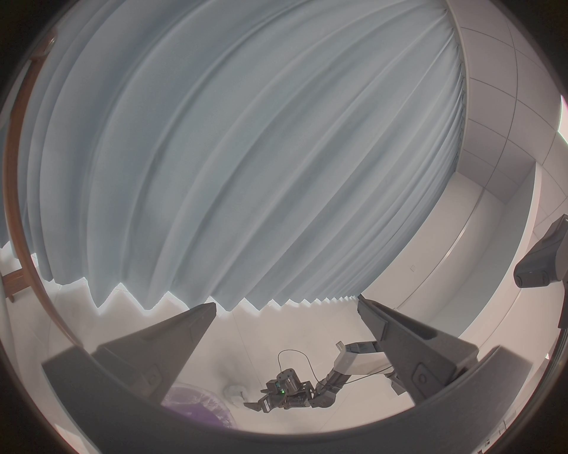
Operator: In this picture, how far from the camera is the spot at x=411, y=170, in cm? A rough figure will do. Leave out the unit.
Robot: 74
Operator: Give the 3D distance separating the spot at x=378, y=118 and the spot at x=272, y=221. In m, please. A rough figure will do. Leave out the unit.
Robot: 0.55
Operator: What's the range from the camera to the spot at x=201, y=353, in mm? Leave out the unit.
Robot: 444
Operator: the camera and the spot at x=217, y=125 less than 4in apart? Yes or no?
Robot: No
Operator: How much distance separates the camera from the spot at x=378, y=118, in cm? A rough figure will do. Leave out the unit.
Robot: 43
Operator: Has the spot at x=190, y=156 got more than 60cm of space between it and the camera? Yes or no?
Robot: No
